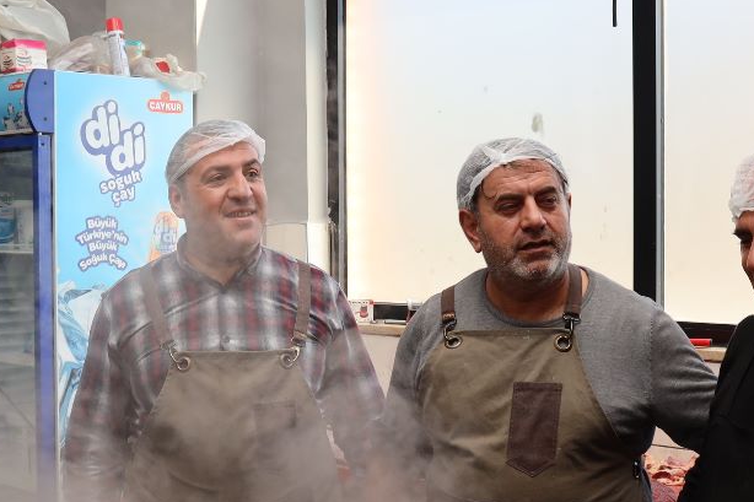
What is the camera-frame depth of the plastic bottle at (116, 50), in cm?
453.9
